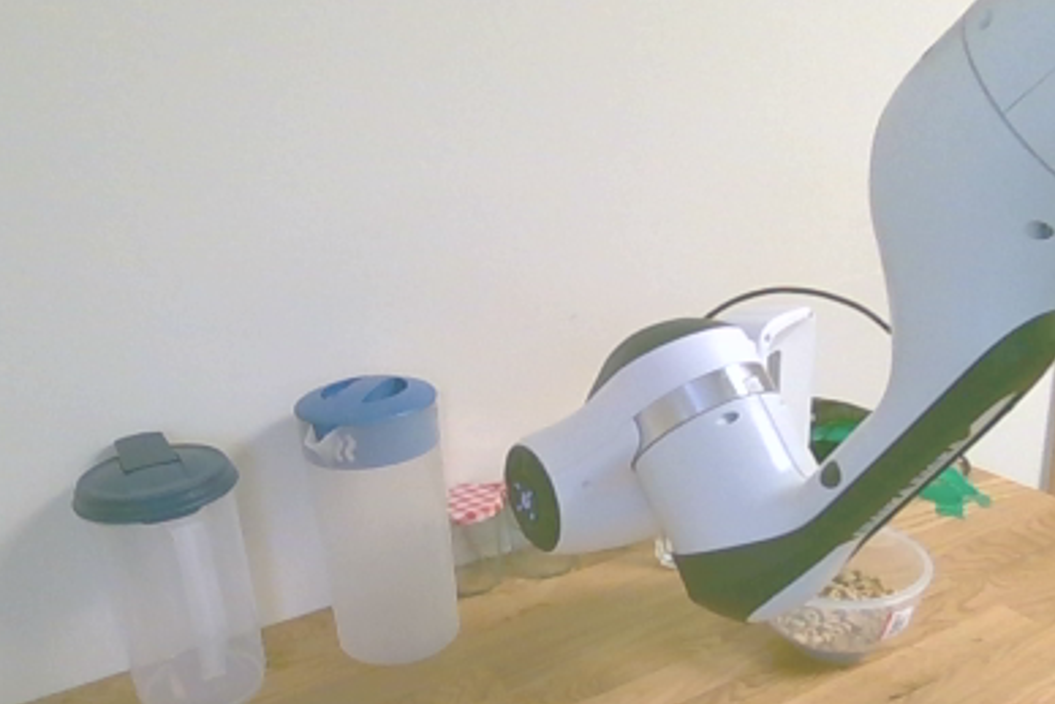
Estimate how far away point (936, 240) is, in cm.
45.1
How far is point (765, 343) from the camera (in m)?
0.734
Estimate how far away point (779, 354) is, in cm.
75.8
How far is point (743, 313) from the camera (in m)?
0.760
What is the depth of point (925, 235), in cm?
45.4
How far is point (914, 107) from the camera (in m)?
0.445
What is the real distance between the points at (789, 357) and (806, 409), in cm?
5.5
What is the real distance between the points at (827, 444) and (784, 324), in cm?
12.9
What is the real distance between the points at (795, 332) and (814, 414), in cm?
7.8
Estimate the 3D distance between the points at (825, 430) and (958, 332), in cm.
37.7
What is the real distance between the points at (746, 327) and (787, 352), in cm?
4.4
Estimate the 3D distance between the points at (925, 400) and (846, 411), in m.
0.358
